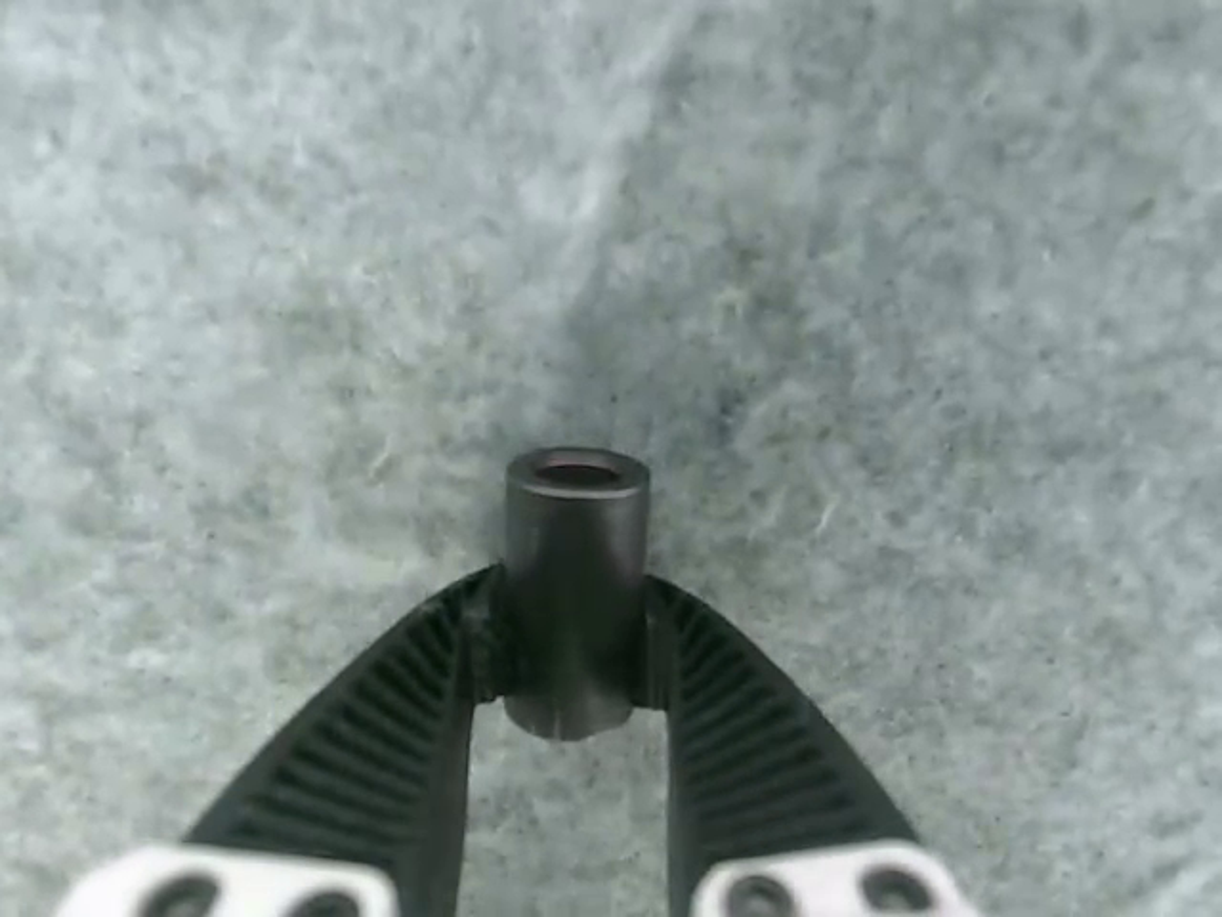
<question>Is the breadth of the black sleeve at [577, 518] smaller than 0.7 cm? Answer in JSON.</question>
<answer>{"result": false}</answer>
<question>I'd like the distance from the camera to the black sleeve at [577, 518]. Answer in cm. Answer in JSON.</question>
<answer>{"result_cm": 10.5}</answer>
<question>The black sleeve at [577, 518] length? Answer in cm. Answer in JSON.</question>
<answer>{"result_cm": 3.9}</answer>
